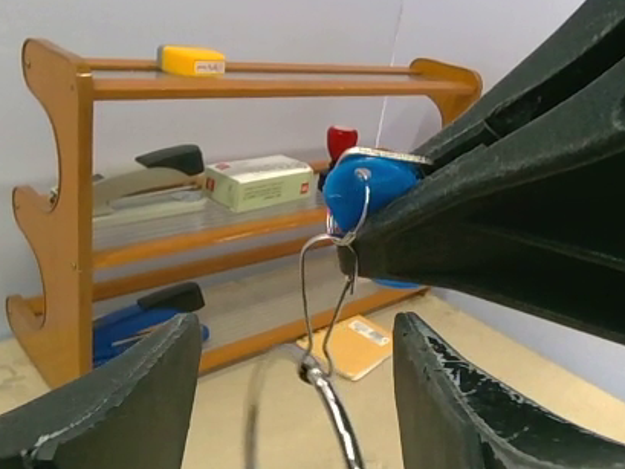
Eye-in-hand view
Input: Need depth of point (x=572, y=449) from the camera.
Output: 65 mm.
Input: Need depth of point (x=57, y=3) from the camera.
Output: 559 mm.
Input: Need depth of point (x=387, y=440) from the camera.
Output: 550 mm.
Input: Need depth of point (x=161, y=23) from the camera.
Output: 633 mm.
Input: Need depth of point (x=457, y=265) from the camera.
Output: 140 mm.
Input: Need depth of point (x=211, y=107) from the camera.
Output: 708 mm.
